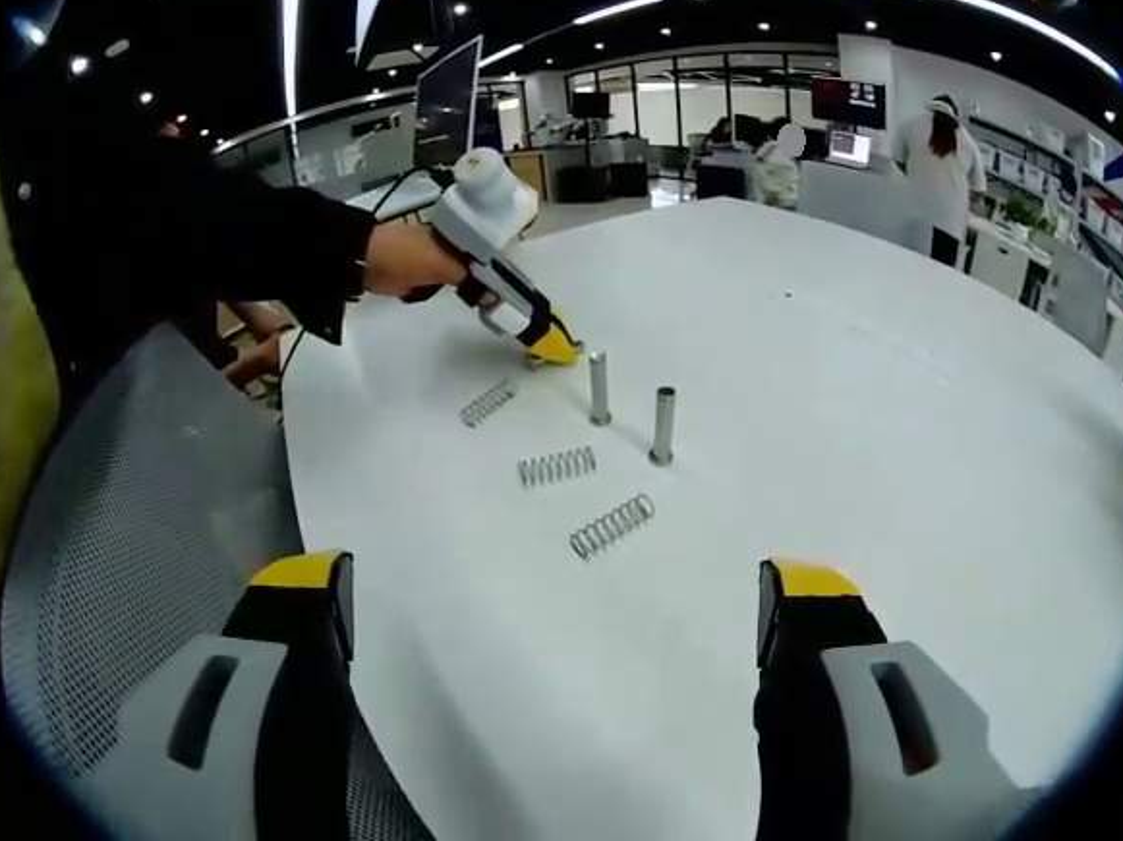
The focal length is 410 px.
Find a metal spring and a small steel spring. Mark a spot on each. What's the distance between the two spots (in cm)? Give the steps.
Metal spring: pixel (605, 530), depth ≈ 23.4 cm
Small steel spring: pixel (538, 472), depth ≈ 28.1 cm
Offset across the image ≈ 5.0 cm
Depth offset = 28.1 - 23.4 = 4.7 cm
Total distance = sqrt(offset across the image^2 + depth offset^2) = sqrt(5.0^2 + 4.7^2) = 6.9 cm
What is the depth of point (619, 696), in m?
0.151
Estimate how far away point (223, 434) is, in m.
0.276
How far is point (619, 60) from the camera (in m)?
4.804
